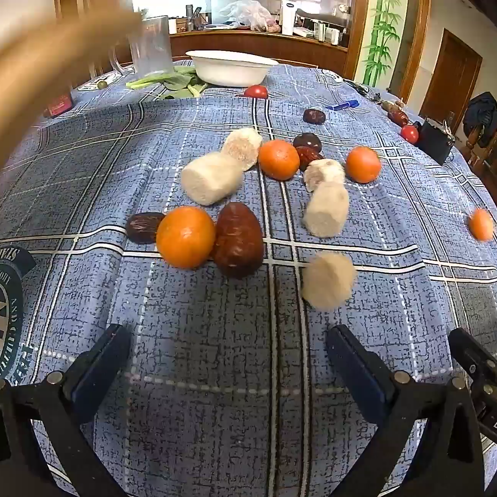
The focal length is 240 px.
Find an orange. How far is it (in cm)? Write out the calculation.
Pixel: (186, 233)
Edge pixels: (178, 267), (193, 206)
Apparent span = sqrt((193 - 178)^2 + (267 - 206)^2) = 63 px
True span: about 3.3 cm
Distance from the camera = focal length * true span / apparent span = 240 * 3.3 / 63 = 12.6 cm
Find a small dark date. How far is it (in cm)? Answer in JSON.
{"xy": [141, 228], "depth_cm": 13.4}
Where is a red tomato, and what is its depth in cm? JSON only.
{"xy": [256, 92], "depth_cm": 25.5}
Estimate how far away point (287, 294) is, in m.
0.124
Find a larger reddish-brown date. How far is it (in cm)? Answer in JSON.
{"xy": [239, 242], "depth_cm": 11.6}
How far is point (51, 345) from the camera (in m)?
0.101
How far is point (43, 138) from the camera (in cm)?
23.3
